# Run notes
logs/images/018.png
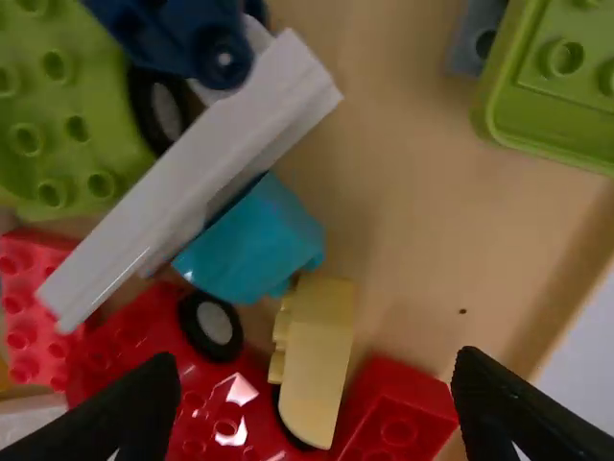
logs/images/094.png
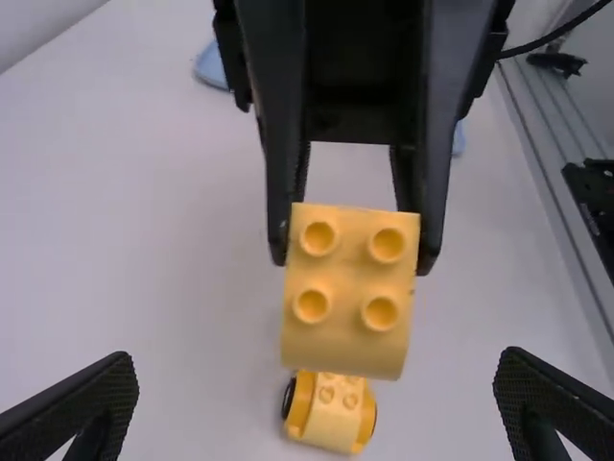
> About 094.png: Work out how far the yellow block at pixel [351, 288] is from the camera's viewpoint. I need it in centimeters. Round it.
9 cm
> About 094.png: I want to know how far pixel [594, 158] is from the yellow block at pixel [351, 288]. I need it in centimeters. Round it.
56 cm
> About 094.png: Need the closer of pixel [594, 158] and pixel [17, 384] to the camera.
pixel [17, 384]
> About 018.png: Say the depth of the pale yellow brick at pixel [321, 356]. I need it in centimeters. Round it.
11 cm
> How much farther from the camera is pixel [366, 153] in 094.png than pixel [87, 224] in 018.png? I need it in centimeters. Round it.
34 cm
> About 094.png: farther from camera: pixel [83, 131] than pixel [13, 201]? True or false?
true
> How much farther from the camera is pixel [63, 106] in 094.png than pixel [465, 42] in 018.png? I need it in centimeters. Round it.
29 cm
